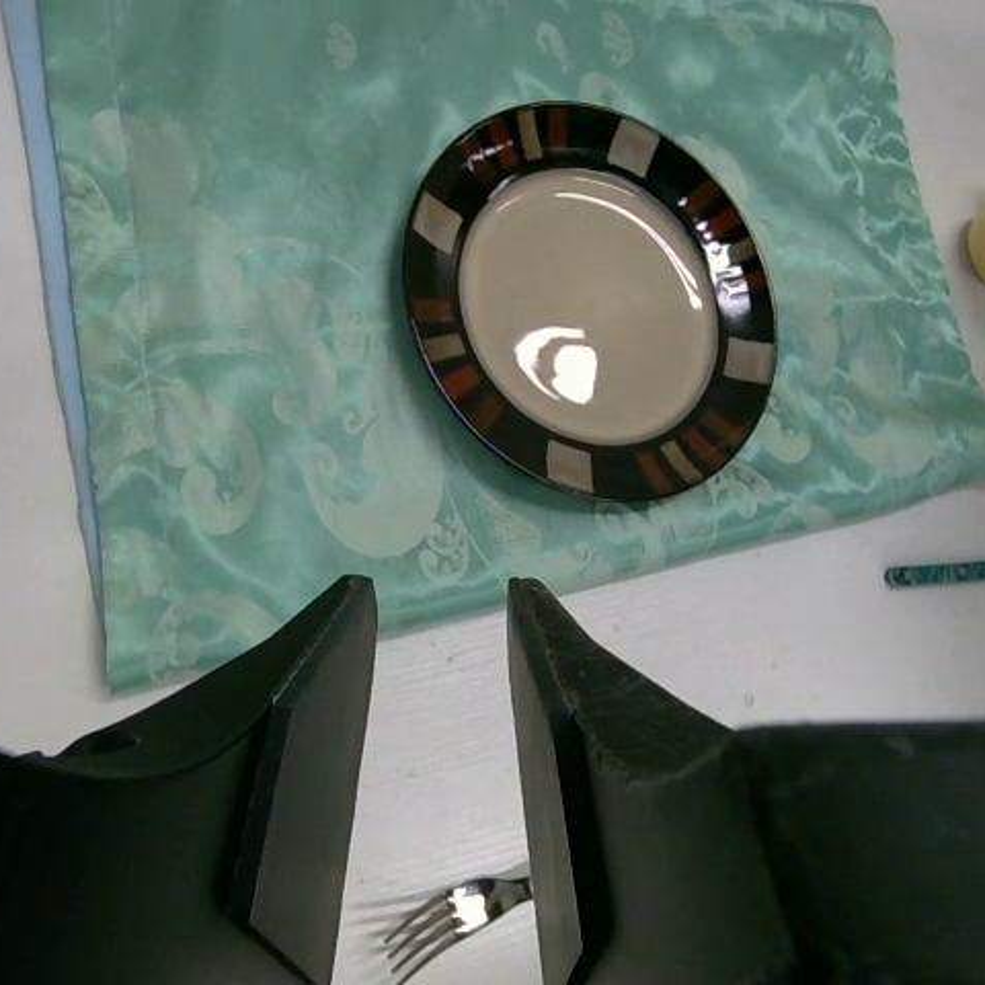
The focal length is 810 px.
remaining TCP advance to the fork @ x=464, y=908 (centimeters): 0.7
jaw tip to the plate @ x=592, y=312 distance (centimeters): 32.3
left or right from the gripper to the green cloth @ x=249, y=142: left
the fork @ x=464, y=908 sideways correction (centimeters): right by 0.5
